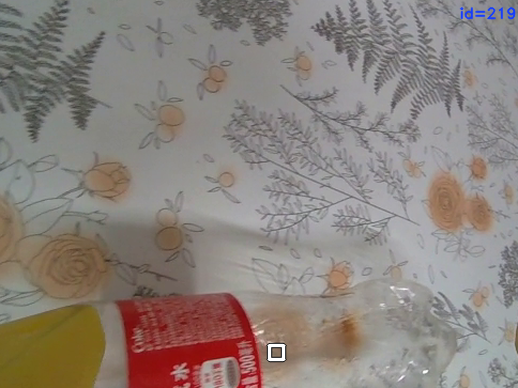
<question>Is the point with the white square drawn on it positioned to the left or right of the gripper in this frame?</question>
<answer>left</answer>
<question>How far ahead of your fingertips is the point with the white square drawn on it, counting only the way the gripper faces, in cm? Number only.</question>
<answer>8.5</answer>
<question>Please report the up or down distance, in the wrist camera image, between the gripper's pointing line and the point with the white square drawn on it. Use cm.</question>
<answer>down: 11.0</answer>
